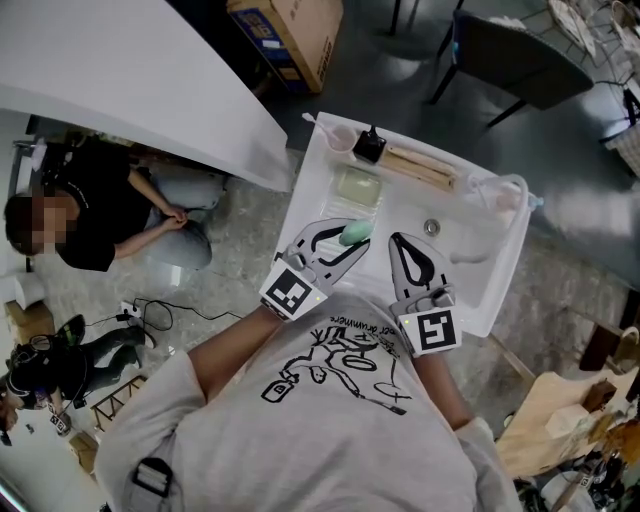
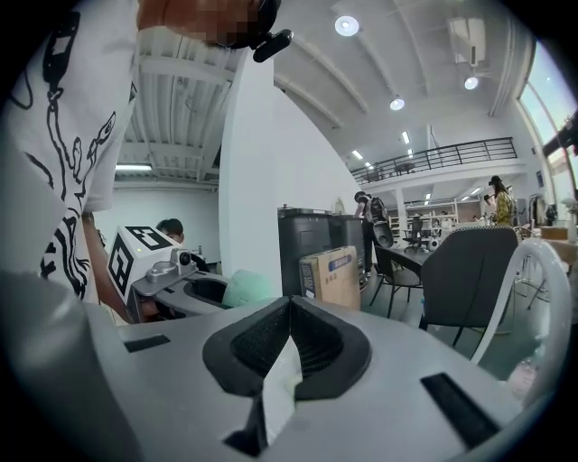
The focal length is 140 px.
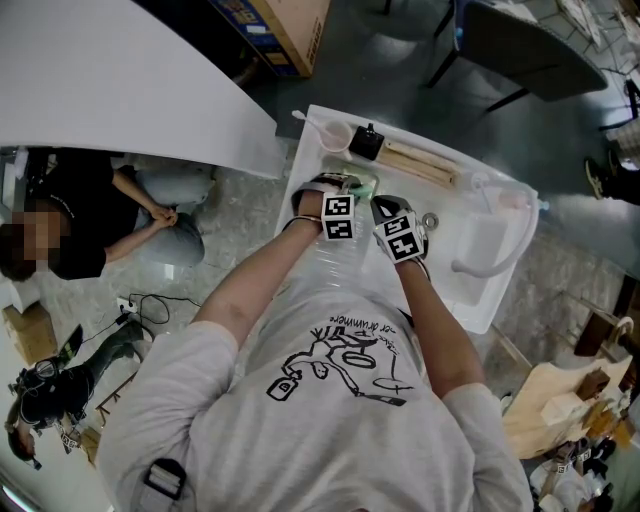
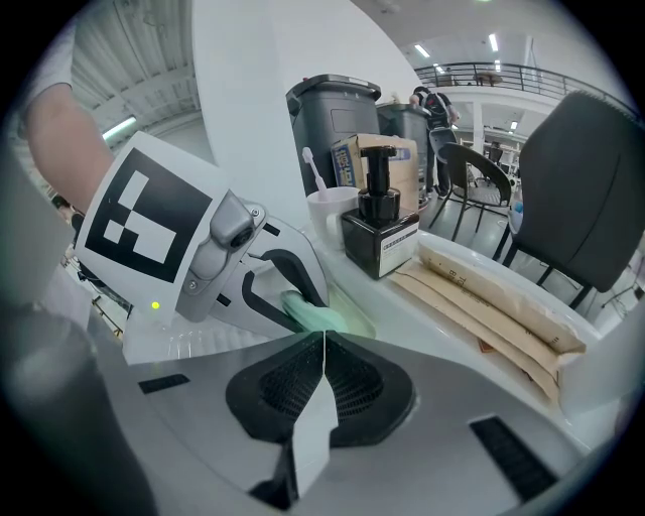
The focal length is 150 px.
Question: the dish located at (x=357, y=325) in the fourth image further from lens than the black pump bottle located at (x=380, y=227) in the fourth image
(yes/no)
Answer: Yes

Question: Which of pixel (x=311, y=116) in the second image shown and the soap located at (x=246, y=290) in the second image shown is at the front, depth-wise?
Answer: The soap located at (x=246, y=290) in the second image shown

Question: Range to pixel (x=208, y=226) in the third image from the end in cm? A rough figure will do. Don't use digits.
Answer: Three hundred forty-one centimetres

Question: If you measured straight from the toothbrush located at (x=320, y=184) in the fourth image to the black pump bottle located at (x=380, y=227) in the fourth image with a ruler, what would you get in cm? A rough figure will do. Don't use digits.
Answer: Fourteen centimetres

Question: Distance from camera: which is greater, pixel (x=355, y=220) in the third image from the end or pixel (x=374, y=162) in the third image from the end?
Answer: Pixel (x=374, y=162) in the third image from the end

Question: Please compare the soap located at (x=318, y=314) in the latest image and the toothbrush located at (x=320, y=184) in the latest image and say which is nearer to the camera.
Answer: The soap

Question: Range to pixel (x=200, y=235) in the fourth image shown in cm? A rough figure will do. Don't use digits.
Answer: Seven centimetres

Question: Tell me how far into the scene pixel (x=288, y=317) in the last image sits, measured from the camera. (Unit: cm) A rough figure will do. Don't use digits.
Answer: Fifteen centimetres

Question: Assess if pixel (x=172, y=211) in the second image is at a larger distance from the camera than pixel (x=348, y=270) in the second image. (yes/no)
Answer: Yes

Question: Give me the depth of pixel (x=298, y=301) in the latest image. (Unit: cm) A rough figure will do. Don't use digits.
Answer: Fifteen centimetres

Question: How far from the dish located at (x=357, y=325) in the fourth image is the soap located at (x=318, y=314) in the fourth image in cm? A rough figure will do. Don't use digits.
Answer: Eight centimetres

